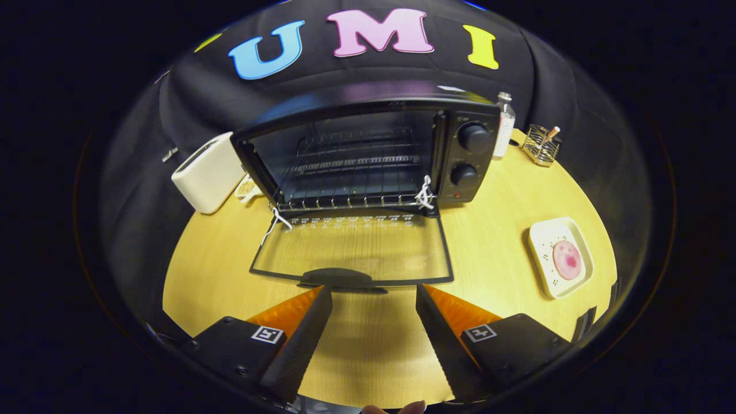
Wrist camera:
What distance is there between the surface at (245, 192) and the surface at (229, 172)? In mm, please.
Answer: 98 mm
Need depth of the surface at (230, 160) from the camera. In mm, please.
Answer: 366 mm
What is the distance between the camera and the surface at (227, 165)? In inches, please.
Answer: 14 in
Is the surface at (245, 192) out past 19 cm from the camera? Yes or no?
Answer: yes
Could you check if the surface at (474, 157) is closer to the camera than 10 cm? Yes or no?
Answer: no
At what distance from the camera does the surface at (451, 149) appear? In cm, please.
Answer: 21 cm
